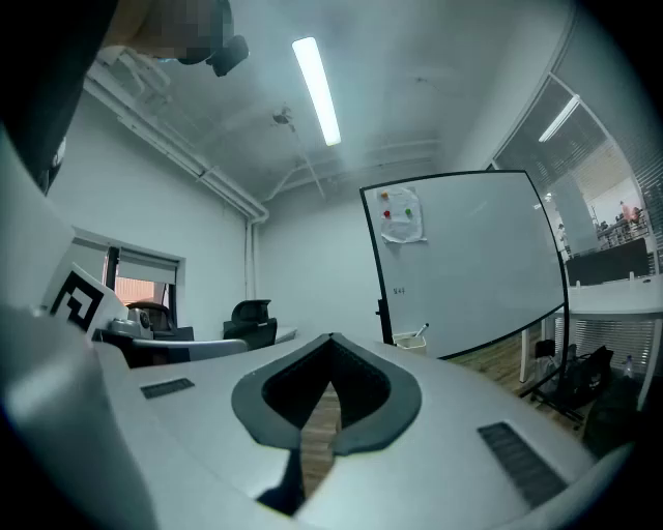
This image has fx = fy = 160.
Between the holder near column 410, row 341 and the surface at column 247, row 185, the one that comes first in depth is the holder near column 410, row 341.
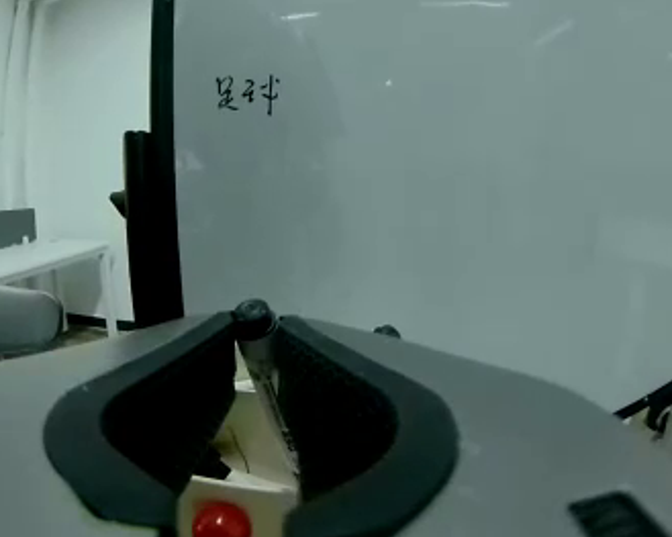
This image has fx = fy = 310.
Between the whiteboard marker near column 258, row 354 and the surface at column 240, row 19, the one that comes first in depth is the whiteboard marker near column 258, row 354.
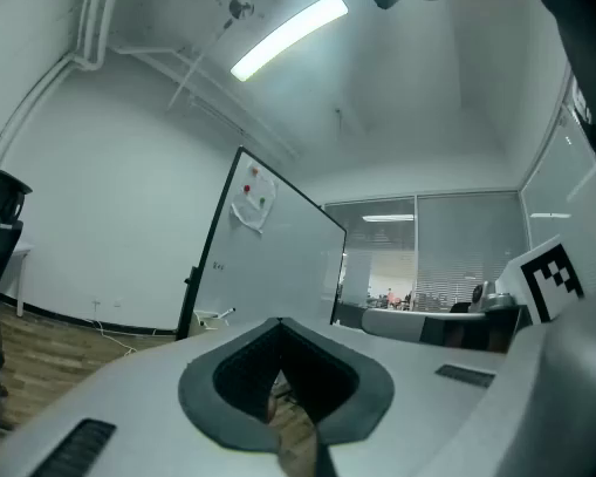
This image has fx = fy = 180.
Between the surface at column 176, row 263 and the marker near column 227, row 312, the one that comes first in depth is the marker near column 227, row 312.
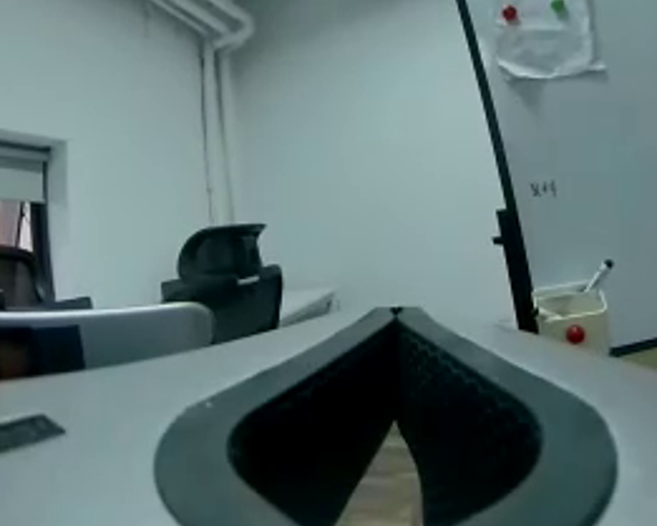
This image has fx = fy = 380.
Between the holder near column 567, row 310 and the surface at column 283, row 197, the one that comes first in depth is the holder near column 567, row 310.
